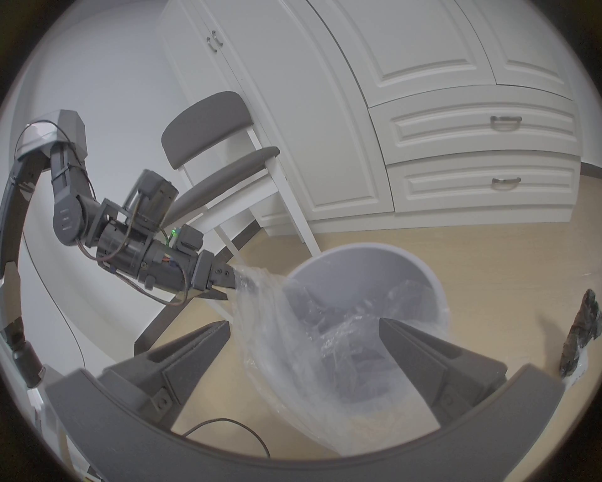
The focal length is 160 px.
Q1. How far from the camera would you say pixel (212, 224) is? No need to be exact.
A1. The camera is separated from pixel (212, 224) by 33 centimetres.

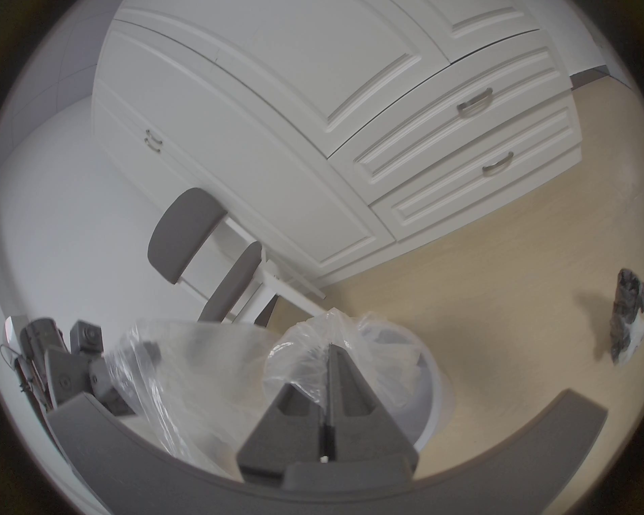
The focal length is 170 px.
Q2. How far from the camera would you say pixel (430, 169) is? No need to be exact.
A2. The camera is separated from pixel (430, 169) by 39 centimetres.

